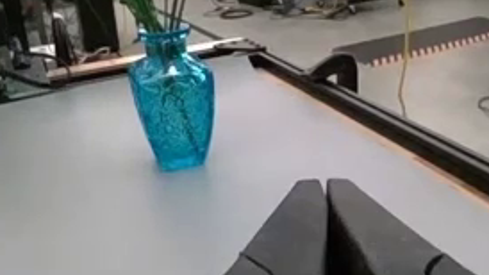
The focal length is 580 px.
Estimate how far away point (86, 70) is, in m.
0.83
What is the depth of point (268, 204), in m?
0.47
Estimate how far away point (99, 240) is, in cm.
43.3
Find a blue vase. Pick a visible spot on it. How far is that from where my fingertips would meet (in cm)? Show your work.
Where the fingertips would meet: pixel (327, 208), depth ≈ 10.9 cm
Blue vase: pixel (174, 79), depth ≈ 52.0 cm
Forward = object depth − fingertip depth = 52.0 − 10.9 = 41.1 cm
Right of the fingertips ≈ -9.7 cm
Down from the fingertips ≈ -4.5 cm
Total distance = √(forward² + right² + down²) = √(41.1² + (-9.7)² + (-4.5)²) = 42.5 cm
